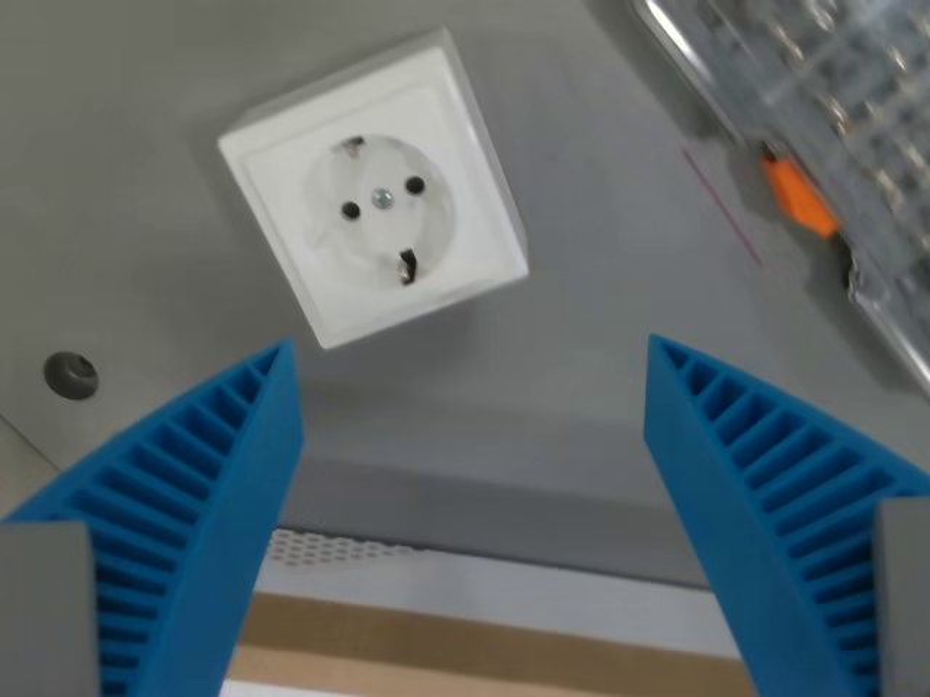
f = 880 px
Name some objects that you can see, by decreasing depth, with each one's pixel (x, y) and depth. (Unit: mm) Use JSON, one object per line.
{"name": "orange plastic part", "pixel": [794, 192], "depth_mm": 247}
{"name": "clear plastic organizer box", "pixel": [840, 89], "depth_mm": 237}
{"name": "white power socket", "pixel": [378, 188], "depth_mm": 233}

